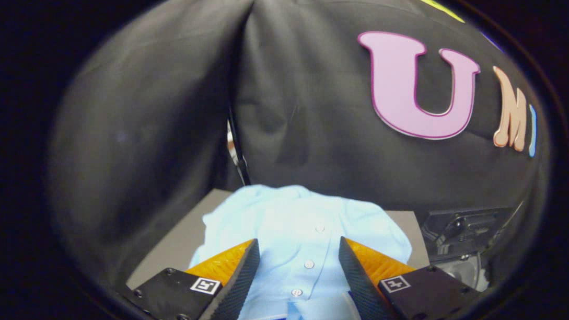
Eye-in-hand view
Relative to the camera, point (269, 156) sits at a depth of 51.7 cm.
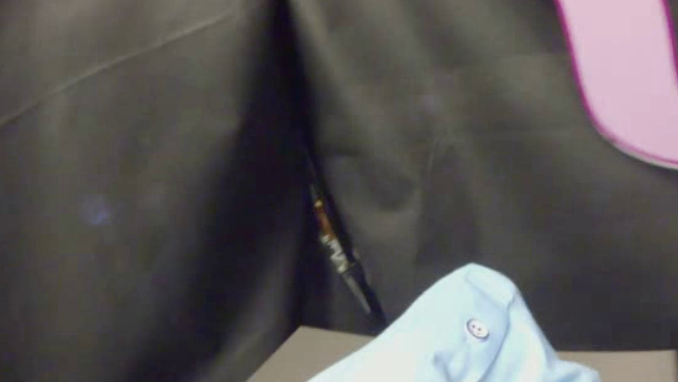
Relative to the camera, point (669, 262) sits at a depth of 34.2 cm.
